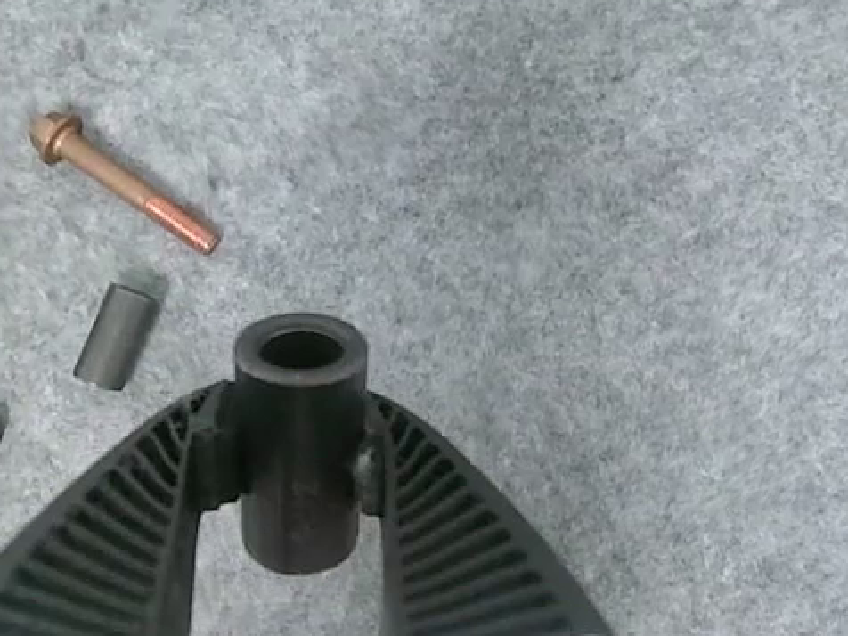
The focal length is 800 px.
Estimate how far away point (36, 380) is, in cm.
28.8
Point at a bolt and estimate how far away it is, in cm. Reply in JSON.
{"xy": [56, 132], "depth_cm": 28.1}
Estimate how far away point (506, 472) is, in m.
0.271
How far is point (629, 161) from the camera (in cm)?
27.8
